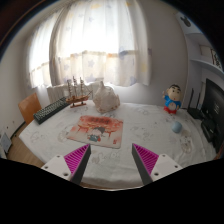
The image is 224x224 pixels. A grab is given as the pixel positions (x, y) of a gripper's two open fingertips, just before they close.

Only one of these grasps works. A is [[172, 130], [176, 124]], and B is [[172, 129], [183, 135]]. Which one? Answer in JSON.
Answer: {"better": "A", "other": "slips"}

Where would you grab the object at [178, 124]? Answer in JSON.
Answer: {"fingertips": [[170, 125], [181, 131]]}

